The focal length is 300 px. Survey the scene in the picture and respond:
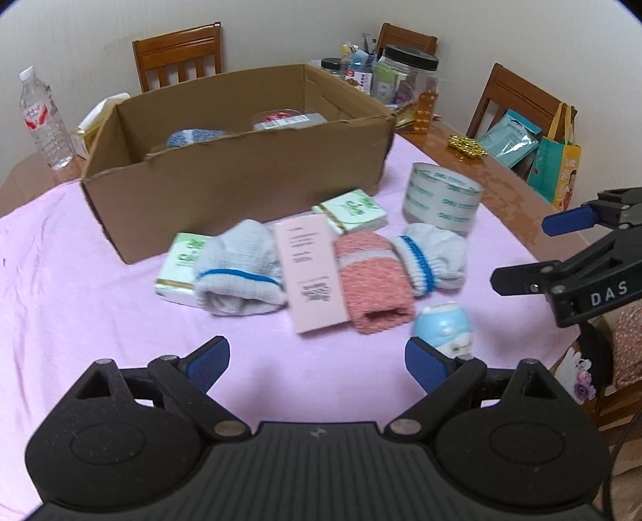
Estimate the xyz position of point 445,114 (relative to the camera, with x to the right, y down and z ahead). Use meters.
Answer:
(0.560, -0.681, 1.090)

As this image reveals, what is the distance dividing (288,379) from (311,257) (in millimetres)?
86

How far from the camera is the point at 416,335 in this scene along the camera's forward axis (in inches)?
7.78

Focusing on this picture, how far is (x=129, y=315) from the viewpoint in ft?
0.710

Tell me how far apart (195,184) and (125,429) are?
0.670ft

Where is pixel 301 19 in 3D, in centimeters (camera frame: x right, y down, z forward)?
(-7.1, -112.7, 98.4)

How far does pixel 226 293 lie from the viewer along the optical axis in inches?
7.62

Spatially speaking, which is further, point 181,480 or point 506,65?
point 506,65

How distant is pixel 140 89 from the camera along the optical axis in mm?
923

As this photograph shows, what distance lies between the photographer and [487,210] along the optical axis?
333mm

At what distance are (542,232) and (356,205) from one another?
0.896 feet

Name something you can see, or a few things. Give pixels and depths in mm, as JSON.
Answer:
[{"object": "pink cloth", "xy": [80, 281], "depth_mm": 231}, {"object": "green bag", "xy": [555, 176], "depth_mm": 613}]

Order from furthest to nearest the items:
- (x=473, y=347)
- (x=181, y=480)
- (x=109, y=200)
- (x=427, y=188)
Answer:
(x=427, y=188)
(x=473, y=347)
(x=109, y=200)
(x=181, y=480)

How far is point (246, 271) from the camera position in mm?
206

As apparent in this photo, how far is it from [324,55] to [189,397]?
1.541 m

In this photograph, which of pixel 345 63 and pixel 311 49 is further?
pixel 311 49

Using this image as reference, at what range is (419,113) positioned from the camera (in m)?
0.428

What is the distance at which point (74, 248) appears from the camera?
0.255m
